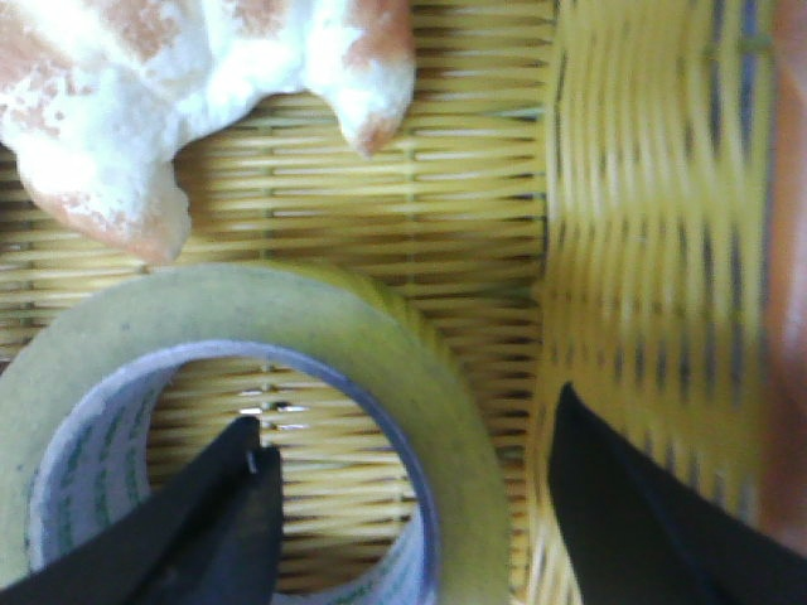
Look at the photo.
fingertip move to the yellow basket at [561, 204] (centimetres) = right 3.9; up 3.4; forward 6.2
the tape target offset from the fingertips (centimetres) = left 6.6; up 0.7; forward 1.1
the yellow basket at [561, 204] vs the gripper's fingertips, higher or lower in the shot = higher
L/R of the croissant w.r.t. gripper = left
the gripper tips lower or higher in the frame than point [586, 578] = higher
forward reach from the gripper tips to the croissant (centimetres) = 4.1
